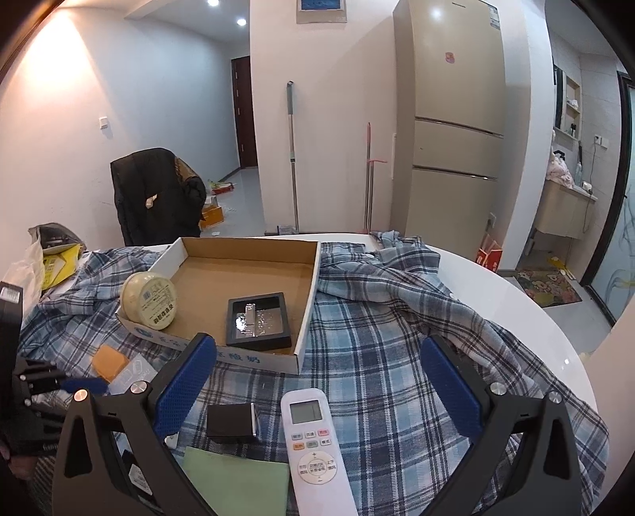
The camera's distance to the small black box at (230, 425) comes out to 150 millimetres.
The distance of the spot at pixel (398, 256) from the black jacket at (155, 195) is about 1448 millimetres.
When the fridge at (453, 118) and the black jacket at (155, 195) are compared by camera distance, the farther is the black jacket.
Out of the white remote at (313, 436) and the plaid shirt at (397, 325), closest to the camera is the white remote.
